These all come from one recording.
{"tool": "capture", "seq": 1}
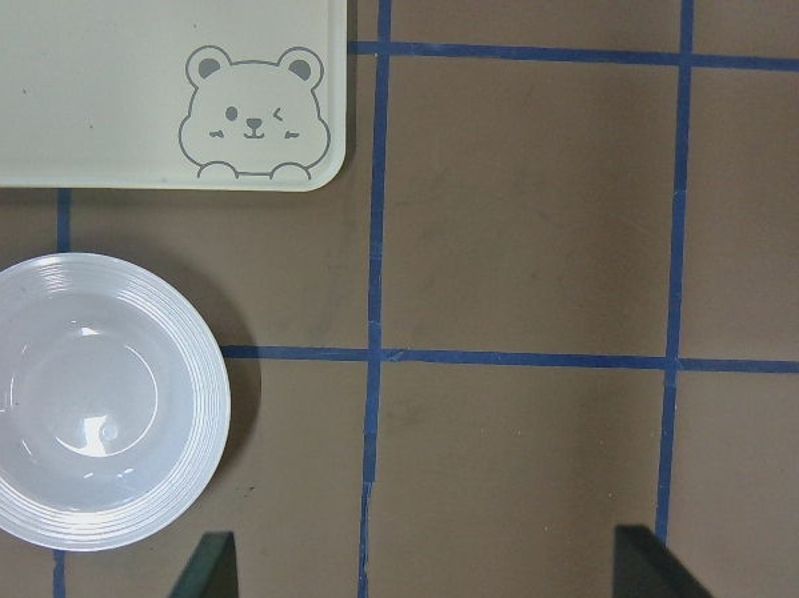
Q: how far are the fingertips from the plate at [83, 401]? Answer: 405 mm
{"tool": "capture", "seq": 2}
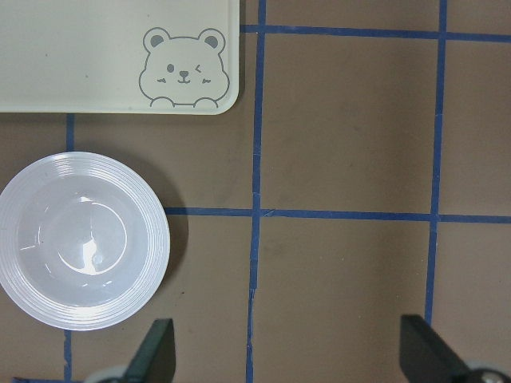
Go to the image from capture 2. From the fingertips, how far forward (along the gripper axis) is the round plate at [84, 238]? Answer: 323 mm
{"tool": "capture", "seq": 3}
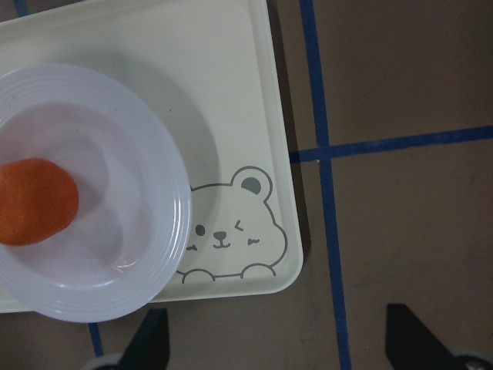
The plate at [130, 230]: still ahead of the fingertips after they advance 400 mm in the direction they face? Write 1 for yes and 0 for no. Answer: 0
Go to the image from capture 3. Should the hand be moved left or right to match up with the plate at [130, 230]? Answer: left
